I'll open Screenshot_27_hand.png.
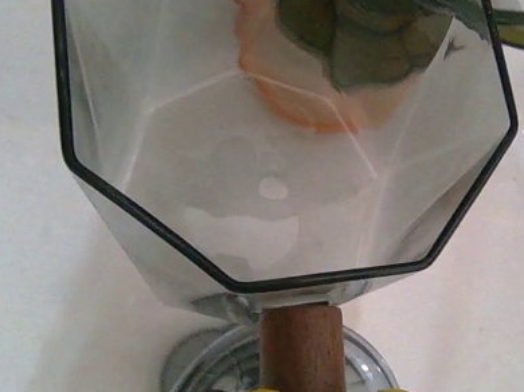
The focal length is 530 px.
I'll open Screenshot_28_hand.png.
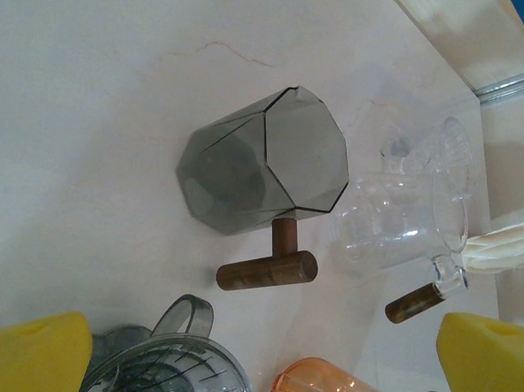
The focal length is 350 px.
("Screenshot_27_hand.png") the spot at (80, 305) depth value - 10.4 inches
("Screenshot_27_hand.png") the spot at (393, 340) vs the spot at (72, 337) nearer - the spot at (72, 337)
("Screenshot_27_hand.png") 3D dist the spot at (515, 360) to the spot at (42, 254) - 11.6 inches
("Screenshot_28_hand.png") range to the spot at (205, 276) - 10.5 inches
